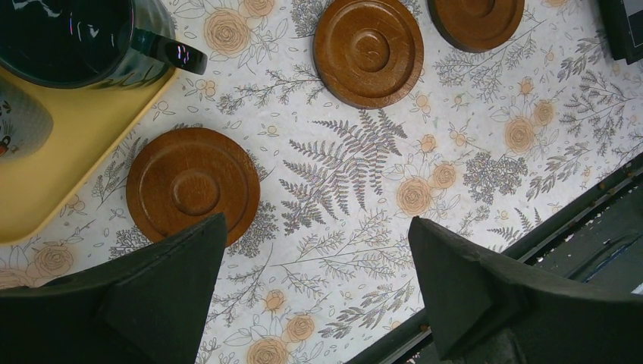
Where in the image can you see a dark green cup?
[68, 38]

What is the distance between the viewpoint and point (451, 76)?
0.34 meters

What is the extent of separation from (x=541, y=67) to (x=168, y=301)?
435mm

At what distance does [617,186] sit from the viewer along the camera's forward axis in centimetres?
41.2

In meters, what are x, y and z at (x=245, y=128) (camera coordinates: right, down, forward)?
(-0.070, -0.052, 0.295)

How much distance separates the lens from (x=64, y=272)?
0.27 metres

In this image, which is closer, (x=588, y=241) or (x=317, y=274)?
(x=317, y=274)

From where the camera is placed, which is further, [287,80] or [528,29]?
[528,29]

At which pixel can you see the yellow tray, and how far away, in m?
(54,175), 0.260 m

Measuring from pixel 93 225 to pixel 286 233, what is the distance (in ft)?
0.54

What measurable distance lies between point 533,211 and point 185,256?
399 mm

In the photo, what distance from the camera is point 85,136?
0.26 m

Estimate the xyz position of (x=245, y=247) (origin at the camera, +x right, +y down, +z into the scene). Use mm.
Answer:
(-72, 57, 302)

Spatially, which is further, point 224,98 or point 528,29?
point 528,29

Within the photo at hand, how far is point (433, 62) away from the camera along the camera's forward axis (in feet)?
1.10

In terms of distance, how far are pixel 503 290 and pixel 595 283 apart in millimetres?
457

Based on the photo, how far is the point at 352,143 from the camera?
320 mm

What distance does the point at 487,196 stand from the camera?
0.36 m

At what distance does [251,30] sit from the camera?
290 millimetres
